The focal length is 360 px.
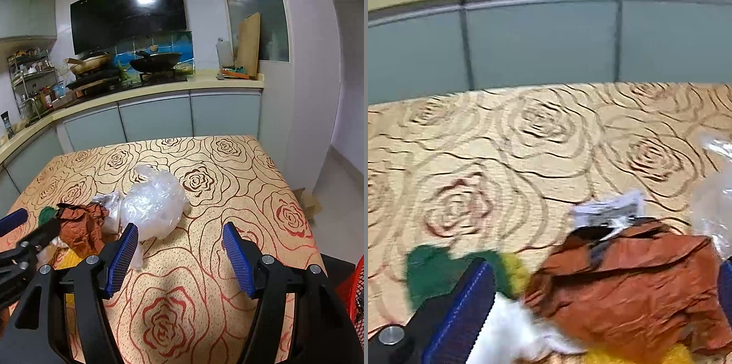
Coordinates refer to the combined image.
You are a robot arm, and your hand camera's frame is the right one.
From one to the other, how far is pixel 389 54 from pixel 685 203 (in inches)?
30.53

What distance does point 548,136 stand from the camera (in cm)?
34.8

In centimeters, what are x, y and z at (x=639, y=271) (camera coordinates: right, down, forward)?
(3.7, 3.8, 14.7)

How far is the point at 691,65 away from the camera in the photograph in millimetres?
878

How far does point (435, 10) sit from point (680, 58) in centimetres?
62.3

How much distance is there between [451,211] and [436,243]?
0.107ft

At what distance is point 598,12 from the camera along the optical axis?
771mm

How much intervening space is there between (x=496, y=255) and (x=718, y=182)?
0.443 feet

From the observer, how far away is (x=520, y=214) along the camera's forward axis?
266 millimetres

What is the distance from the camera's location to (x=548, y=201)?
0.902 ft

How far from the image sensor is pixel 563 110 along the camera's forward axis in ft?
1.271

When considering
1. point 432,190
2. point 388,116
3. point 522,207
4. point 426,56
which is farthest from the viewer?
point 426,56

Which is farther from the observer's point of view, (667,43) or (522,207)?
(667,43)

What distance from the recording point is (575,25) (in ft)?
2.578

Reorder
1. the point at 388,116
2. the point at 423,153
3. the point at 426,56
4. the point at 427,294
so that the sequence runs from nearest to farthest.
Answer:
the point at 427,294 → the point at 423,153 → the point at 388,116 → the point at 426,56

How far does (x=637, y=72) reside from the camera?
0.876 metres

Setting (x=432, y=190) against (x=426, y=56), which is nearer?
(x=432, y=190)

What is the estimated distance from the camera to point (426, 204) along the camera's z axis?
280 mm

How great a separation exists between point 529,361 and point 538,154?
19.0 cm

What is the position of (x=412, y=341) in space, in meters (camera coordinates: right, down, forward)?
(-0.033, 0.037, 0.075)

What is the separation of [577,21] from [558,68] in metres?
0.123

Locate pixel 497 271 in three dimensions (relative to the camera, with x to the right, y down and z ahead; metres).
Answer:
(-0.028, 0.047, 0.186)
